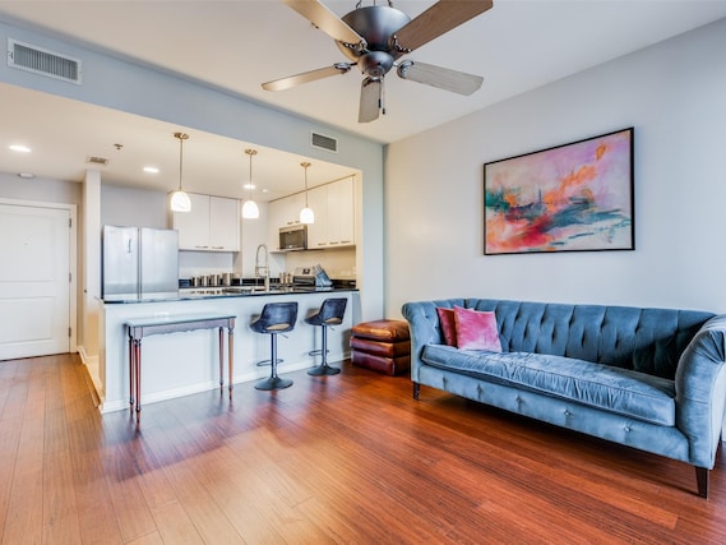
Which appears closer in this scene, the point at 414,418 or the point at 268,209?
the point at 414,418

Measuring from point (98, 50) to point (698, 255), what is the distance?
15.1 ft

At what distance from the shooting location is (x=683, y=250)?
271cm

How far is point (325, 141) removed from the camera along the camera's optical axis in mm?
4297

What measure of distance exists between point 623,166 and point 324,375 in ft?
11.0

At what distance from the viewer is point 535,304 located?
3.38 m

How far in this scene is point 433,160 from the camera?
4406 millimetres

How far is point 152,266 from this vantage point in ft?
17.2

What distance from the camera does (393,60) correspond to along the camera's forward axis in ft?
7.00

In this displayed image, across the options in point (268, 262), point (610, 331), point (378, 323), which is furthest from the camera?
point (268, 262)

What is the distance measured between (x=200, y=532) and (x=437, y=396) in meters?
2.29

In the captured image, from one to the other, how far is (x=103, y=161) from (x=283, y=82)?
3.24m

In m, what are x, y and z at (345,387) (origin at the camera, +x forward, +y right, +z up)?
(3.71, -0.18, -1.14)

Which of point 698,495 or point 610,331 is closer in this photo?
point 698,495

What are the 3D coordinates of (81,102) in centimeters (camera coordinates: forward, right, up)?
(274, -209, 126)

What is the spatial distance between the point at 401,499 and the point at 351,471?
38 cm

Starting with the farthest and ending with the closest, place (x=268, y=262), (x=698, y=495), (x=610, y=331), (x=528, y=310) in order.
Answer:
1. (x=268, y=262)
2. (x=528, y=310)
3. (x=610, y=331)
4. (x=698, y=495)

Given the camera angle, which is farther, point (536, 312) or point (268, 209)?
point (268, 209)

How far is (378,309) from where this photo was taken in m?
4.97

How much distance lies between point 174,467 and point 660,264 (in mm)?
3624

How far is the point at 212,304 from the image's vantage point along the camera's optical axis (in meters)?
3.71

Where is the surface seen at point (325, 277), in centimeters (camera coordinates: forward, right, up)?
(553, -55, -8)

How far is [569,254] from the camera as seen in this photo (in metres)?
3.28
